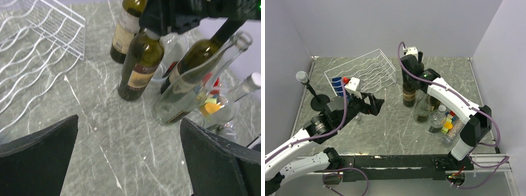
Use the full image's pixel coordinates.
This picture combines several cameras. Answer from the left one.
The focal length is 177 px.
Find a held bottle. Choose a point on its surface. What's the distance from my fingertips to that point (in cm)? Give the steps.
Where the fingertips would meet: at (128, 120), depth ~ 14.9 cm
Held bottle: at (141, 65), depth ~ 35.9 cm
Forward = object depth - fingertip depth = 35.9 - 14.9 = 21.0 cm
Right of the fingertips ~ 1.7 cm
Down from the fingertips ~ -8.6 cm
Total distance = sqrt(forward**2 + right**2 + down**2) = sqrt(21.0**2 + 1.7**2 + (-8.6)**2) = 22.8 cm
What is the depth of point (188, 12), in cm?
22.9
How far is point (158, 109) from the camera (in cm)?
47.5
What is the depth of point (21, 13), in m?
0.539
